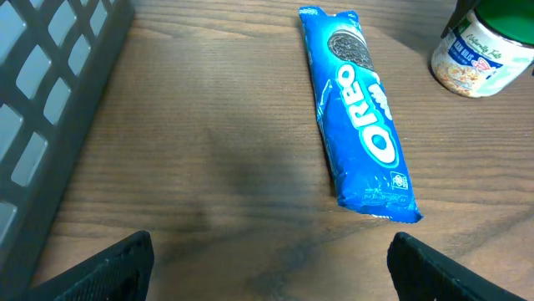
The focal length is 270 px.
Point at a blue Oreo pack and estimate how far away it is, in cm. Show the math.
Pixel: (355, 120)
Edges: (319, 126), (387, 106)
Size in the image = sqrt((387 - 319)**2 + (126 - 106)**2) = 71 px
Real size ~ 5.1 cm
Distance from the camera = focal length * real size / size in the image = 270 * 5.1 / 71 = 19.4 cm
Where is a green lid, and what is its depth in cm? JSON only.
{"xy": [506, 15], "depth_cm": 18.5}
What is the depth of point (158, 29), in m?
0.257
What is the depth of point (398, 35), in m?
0.279
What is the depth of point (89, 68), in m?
0.179
